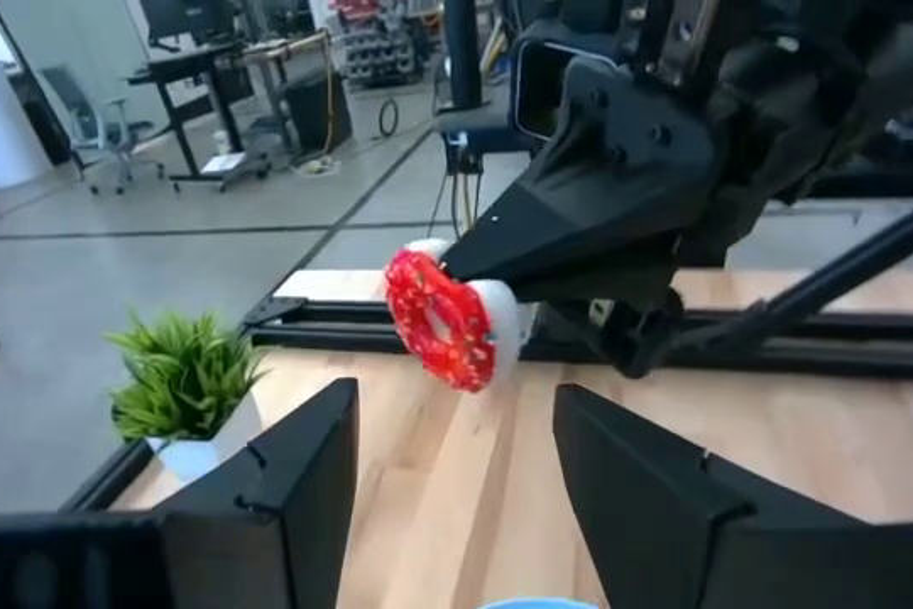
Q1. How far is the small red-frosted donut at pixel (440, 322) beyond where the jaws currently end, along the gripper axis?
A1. 0.051 m

